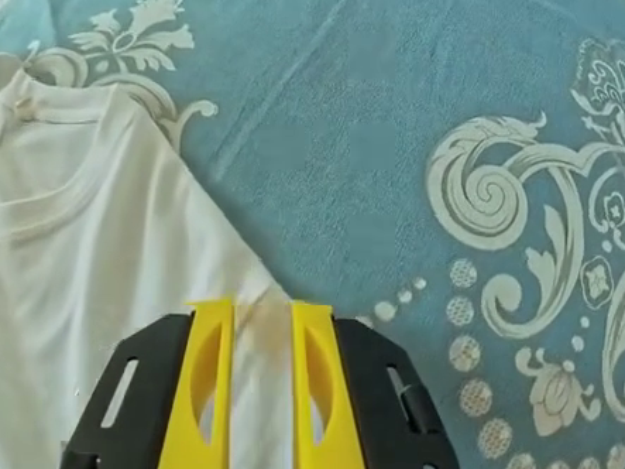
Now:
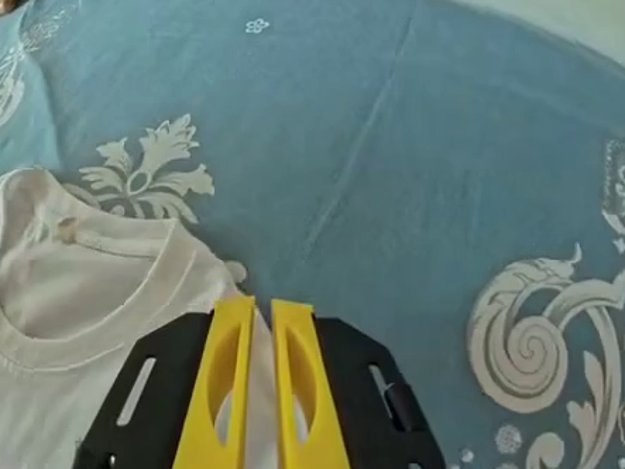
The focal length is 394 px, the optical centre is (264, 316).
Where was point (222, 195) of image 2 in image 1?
[200, 49]
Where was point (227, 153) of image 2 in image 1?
[210, 15]
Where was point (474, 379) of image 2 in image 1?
[431, 211]
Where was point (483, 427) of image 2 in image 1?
[437, 258]
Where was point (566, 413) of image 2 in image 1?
[524, 258]
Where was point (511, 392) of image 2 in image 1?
[467, 227]
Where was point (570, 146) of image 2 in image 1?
[545, 34]
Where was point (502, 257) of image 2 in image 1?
[466, 112]
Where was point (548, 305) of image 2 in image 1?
[509, 158]
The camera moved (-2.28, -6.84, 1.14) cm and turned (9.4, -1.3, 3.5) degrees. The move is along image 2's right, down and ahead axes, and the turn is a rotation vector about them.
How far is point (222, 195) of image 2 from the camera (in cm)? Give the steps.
In image 1: (200, 49)
Lens distortion: too large to triangulate
Depth ≈ 28.5 cm
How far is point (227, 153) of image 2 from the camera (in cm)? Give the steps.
In image 1: (210, 15)
Lens distortion: too large to triangulate
Depth ≈ 29.8 cm
